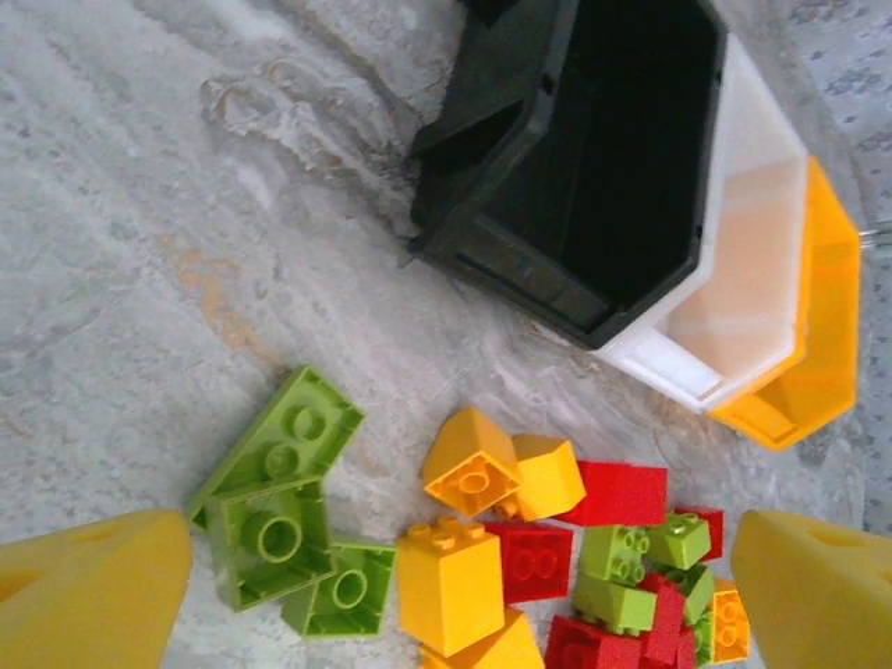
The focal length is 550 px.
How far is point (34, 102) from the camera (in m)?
0.159
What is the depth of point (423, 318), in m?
0.247
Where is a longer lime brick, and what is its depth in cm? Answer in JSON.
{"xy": [304, 425], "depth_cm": 20.3}
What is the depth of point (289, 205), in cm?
20.9
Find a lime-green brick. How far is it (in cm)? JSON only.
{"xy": [679, 542], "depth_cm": 32.5}
